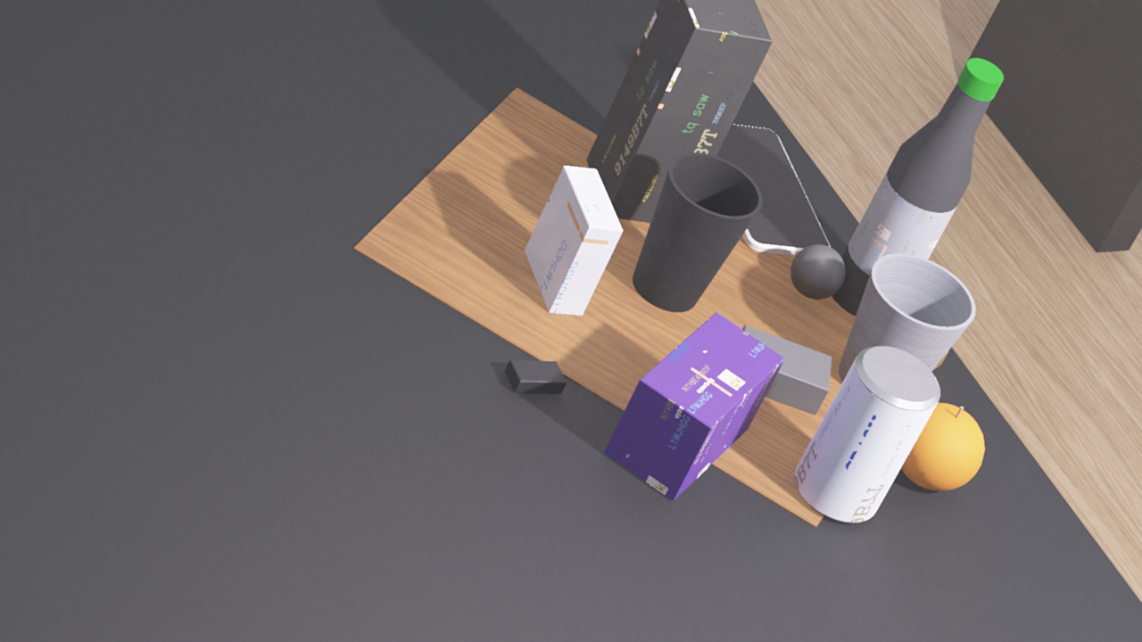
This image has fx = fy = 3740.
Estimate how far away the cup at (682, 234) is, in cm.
282.8
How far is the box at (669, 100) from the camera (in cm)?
296.6
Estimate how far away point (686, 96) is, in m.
2.83
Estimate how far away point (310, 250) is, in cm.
273.7
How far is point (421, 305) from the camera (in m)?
2.73
